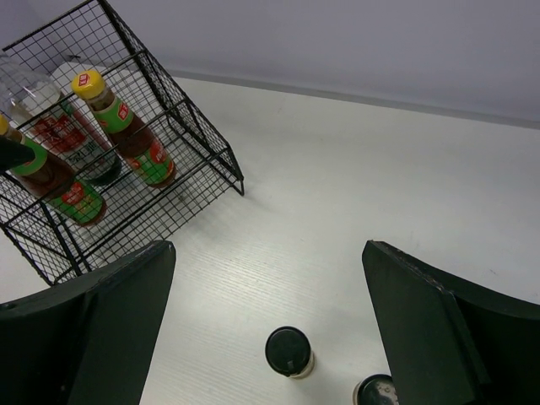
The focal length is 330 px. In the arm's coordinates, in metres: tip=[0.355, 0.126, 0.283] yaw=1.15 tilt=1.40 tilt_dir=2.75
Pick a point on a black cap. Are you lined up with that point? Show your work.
Black cap: pixel (288, 350)
Spot straight below the gripper: (301, 326)
Gap right in the image ≈ -0.013 m
Gap up in the image ≈ -0.021 m
Image right, in the arm's axes = (cos(yaw), sin(yaw)) = (cos(1.15), sin(1.15)) = (0.408, 0.913)
Image up, in the arm's axes = (-sin(yaw), cos(yaw)) = (-0.913, 0.408)
Move = gap right × image right + gap up × image up = -0.013 × (0.408, 0.913) + (-0.021) × (-0.913, 0.408) = (0.014, -0.020) m
Goal = tip + move = (0.355, 0.126) + (0.014, -0.020) = (0.369, 0.106) m
Distance to move = √(0.014² + (-0.020)²) = 0.024 m
Lined up (within 0.02 m)? 0.024 ≥ 0.02, so no
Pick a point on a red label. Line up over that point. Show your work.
Red label: pixel (73, 196)
Spot straight below the gripper: (301, 326)
Gap right in the image ≈ -0.273 m
Gap up in the image ≈ 0.157 m
Image right, in the arm's axes = (cos(yaw), sin(yaw)) = (cos(1.15), sin(1.15)) = (0.408, 0.913)
Image up, in the arm's axes = (-sin(yaw), cos(yaw)) = (-0.913, 0.408)
Move = gap right × image right + gap up × image up = -0.273 × (0.408, 0.913) + 0.157 × (-0.913, 0.408) = (-0.255, -0.185) m
Goal = tip + move = (0.355, 0.126) + (-0.255, -0.185) = (0.100, -0.059) m
Distance to move = √((-0.255)² + (-0.185)²) = 0.315 m
Lined up before the move (within 0.02 m)? 0.315 ≥ 0.02, so no
